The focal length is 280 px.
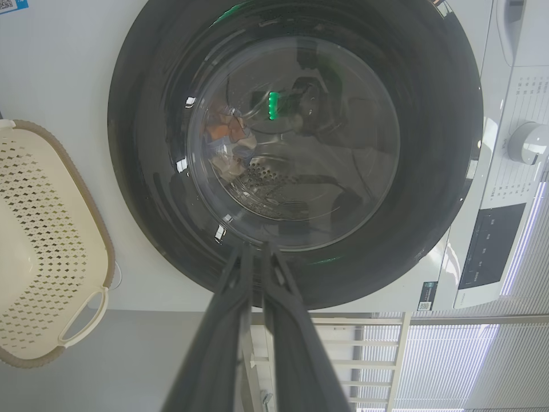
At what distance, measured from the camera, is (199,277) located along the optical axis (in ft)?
1.466

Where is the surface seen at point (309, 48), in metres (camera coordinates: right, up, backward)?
(0.045, 0.201, -0.366)

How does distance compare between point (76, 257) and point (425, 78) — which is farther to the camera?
point (76, 257)

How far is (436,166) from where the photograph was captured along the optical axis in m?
0.363

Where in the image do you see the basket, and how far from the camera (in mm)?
[47, 189], 423 mm

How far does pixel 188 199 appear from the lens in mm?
419

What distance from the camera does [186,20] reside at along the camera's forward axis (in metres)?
0.324

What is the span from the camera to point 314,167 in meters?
0.416

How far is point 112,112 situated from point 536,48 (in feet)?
1.777

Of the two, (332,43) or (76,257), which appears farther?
(76,257)

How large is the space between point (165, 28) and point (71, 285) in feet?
1.408

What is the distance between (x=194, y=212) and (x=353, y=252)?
24.9 cm

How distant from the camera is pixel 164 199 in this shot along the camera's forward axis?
1.328 ft

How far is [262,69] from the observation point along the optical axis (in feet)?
1.238

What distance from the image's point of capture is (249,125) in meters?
0.405

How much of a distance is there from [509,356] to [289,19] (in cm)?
98.3

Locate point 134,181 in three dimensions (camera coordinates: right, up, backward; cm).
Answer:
(-19.9, 3.5, -39.1)

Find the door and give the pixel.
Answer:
[430,171]
